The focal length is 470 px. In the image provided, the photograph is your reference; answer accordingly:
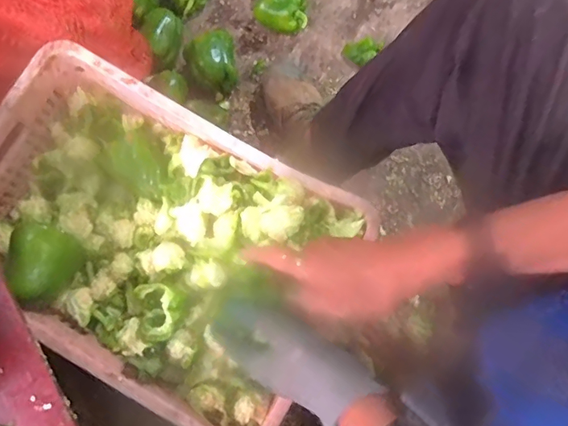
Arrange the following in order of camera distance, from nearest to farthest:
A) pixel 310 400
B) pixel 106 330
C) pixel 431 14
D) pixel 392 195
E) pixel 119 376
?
pixel 310 400
pixel 431 14
pixel 119 376
pixel 106 330
pixel 392 195

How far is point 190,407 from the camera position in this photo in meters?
0.59

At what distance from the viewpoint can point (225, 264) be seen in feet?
1.98

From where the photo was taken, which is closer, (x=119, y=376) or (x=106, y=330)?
(x=119, y=376)

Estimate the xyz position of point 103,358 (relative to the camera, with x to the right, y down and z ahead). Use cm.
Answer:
(-22.8, 18.4, 60.0)

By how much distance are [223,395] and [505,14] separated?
1.758ft

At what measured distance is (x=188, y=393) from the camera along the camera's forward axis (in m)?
0.60

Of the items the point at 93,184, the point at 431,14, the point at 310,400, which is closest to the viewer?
the point at 310,400

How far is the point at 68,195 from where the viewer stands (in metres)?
0.72

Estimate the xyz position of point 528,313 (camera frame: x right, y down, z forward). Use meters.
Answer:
(0.227, 0.093, 0.444)

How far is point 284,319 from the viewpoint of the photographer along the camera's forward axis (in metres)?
0.46

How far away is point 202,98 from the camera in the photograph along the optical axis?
0.91 m

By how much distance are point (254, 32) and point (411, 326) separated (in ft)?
2.34

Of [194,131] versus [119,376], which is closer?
[119,376]

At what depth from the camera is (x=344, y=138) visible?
682 millimetres

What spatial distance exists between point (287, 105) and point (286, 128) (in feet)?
0.18

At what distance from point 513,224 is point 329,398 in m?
0.22

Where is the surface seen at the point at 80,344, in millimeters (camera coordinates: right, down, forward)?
(-262, 169, 611)

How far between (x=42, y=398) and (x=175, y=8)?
0.78 m

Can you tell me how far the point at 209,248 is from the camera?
24.77 inches

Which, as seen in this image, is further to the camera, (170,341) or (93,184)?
(93,184)

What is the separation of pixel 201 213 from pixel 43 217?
26.5 cm

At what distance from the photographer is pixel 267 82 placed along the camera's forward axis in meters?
0.87
